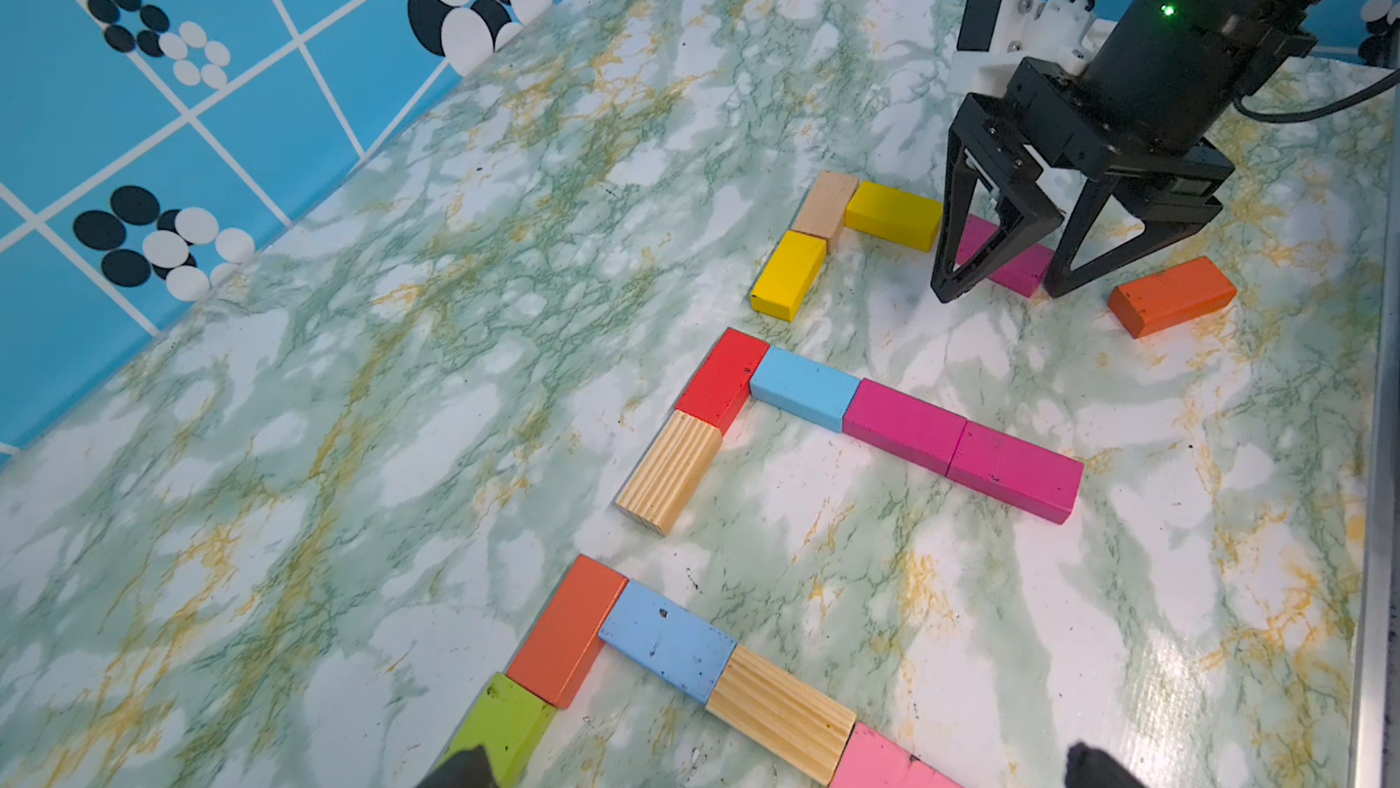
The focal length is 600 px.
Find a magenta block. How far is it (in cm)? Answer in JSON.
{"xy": [899, 422], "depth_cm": 31.8}
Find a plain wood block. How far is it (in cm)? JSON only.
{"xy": [757, 700], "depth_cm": 25.9}
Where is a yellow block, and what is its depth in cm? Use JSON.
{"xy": [793, 271], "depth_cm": 37.9}
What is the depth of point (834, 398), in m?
0.330
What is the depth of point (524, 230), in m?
0.440
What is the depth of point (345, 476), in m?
0.349
